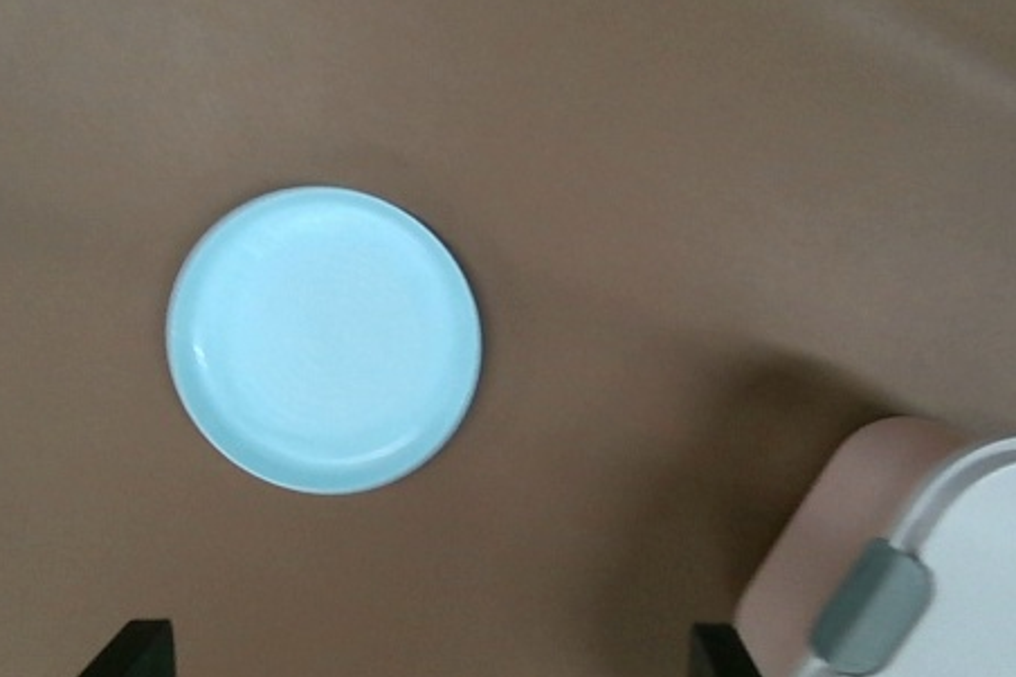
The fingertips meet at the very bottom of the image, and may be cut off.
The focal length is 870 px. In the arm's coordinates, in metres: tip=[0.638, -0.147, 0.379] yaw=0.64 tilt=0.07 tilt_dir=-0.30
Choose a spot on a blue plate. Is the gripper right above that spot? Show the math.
Blue plate: pixel (324, 340)
Spot straight below the gripper: (444, 357)
Gap right in the image ≈ -0.072 m
Gap up in the image ≈ 0.012 m
Image right, in the arm's axes = (cos(yaw), sin(yaw)) = (cos(0.64), sin(0.64)) = (0.802, 0.597)
Image up, in the arm's axes = (-sin(yaw), cos(yaw)) = (-0.597, 0.802)
Move = gap right × image right + gap up × image up = -0.072 × (0.802, 0.597) + 0.012 × (-0.597, 0.802) = (-0.065, -0.033) m
New position = tip + move = (0.638, -0.147) + (-0.065, -0.033) = (0.573, -0.180) m
Distance to move = √((-0.065)² + (-0.033)²) = 0.073 m
Lined up (within 0.02 m)? 0.073 ≥ 0.02, so no
